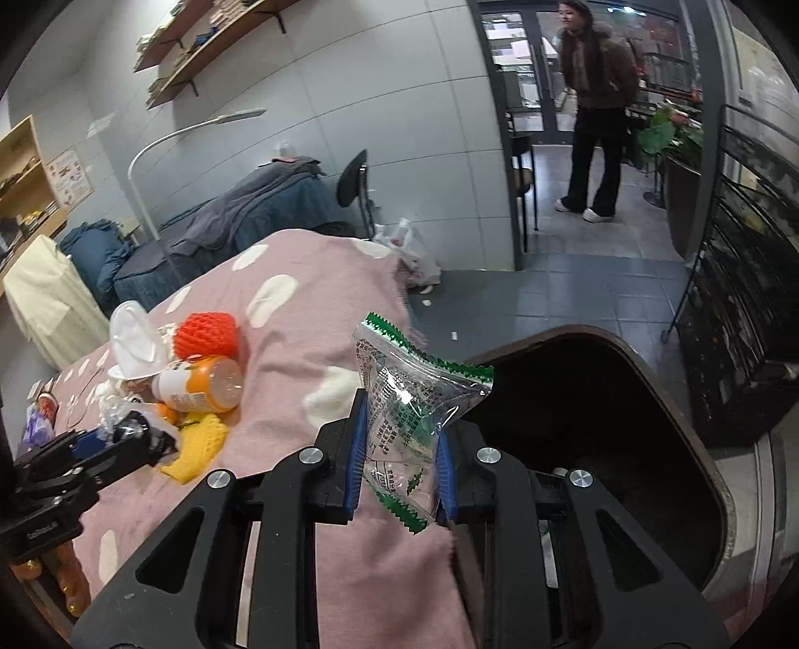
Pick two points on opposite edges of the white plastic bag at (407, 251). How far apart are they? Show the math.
Physical span ~ 34.8 cm
Edges: (387, 225), (433, 283)
Apparent span = sqrt((433 - 387)**2 + (283 - 225)**2) = 74 px
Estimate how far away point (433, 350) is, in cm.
116.8
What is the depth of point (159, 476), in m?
0.22
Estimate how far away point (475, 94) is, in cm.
85.6
